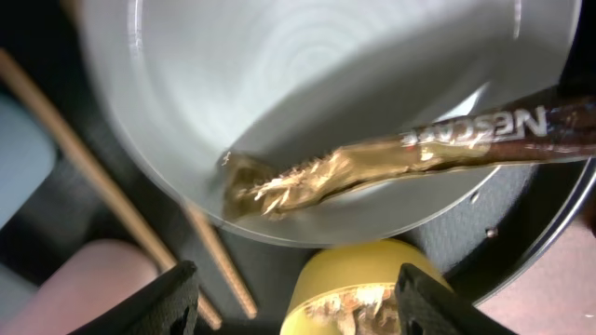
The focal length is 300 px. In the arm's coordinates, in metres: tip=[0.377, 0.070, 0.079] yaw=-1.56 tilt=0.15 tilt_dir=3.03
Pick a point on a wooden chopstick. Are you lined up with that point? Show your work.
Wooden chopstick: at (21, 85)
Spot straight below the gripper: (298, 173)
Offset right in the picture ≈ -0.136 m
Offset up in the picture ≈ 0.035 m
Picture right, in the arm's axes = (cos(yaw), sin(yaw)) = (cos(-1.56), sin(-1.56)) = (0.011, -1.000)
Picture up, in the arm's axes = (-sin(yaw), cos(yaw)) = (1.000, 0.011)
Move = offset right * picture right + offset up * picture up = -0.136 * (0.011, -1.000) + 0.035 * (1.000, 0.011) = (0.034, 0.136) m
Goal = tip + move = (0.377, 0.070) + (0.034, 0.136) = (0.411, 0.206) m
Length of the move = sqrt(0.034^2 + 0.136^2) = 0.140 m
Lined up (within 0.02 m)? 0.140 >= 0.02, so no
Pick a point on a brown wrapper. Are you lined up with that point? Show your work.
Brown wrapper: at (538, 130)
Spot straight below the gripper: (298, 173)
Offset right in the picture ≈ 0.088 m
Offset up in the picture ≈ 0.033 m
Picture right, in the arm's axes = (cos(yaw), sin(yaw)) = (cos(-1.56), sin(-1.56)) = (0.011, -1.000)
Picture up, in the arm's axes = (-sin(yaw), cos(yaw)) = (1.000, 0.011)
Move = offset right * picture right + offset up * picture up = 0.088 * (0.011, -1.000) + 0.033 * (1.000, 0.011) = (0.034, -0.088) m
Goal = tip + move = (0.377, 0.070) + (0.034, -0.088) = (0.411, -0.018) m
Length of the move = sqrt(0.034^2 + (-0.088)^2) = 0.094 m
Lined up (within 0.02 m)? 0.094 >= 0.02, so no
